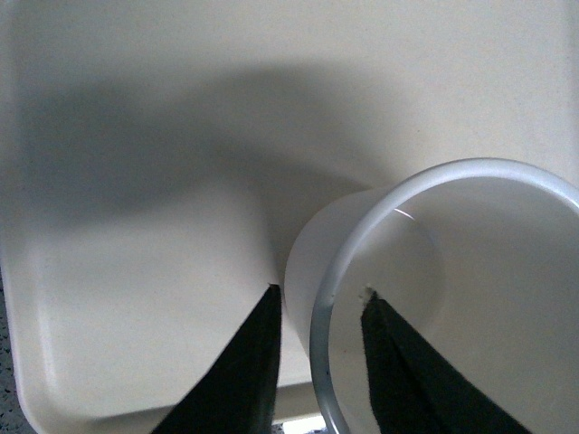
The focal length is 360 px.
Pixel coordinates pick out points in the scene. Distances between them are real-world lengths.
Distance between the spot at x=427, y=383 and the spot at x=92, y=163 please roughly 147 millimetres
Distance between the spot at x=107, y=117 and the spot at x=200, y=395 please roughly 130 millimetres
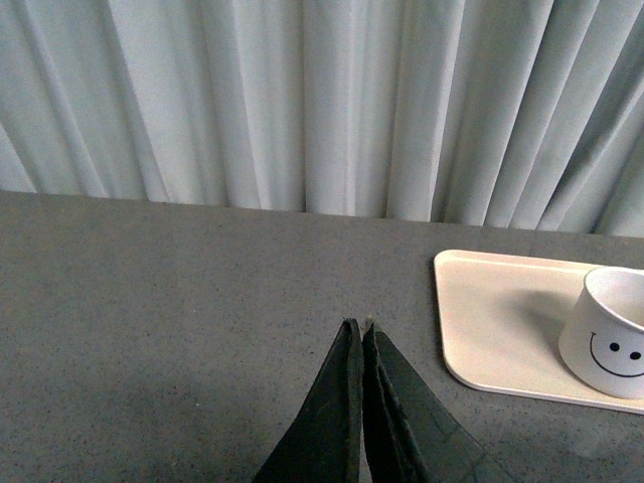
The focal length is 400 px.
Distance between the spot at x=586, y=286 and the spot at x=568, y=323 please roughly 50 millimetres
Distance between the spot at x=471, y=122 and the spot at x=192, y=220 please roughly 433 millimetres
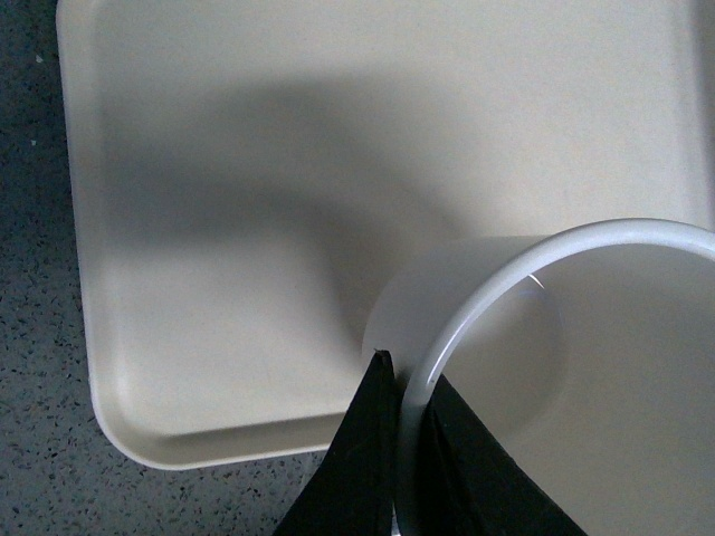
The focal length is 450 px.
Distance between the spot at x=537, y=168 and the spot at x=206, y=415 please roughly 177 millimetres
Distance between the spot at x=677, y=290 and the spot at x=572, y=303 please roughly 54 millimetres
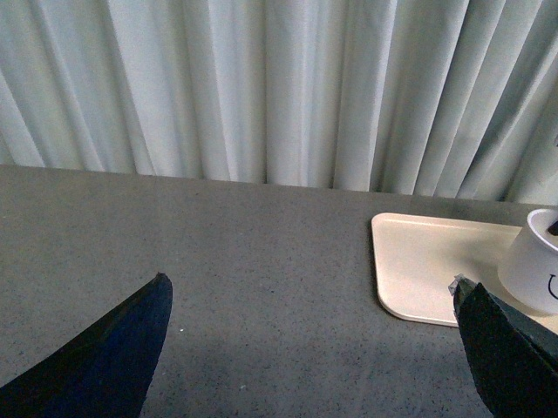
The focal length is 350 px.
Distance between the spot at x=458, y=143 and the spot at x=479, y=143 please roughly 32 millimetres
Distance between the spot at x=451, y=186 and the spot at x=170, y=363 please roughly 545 millimetres
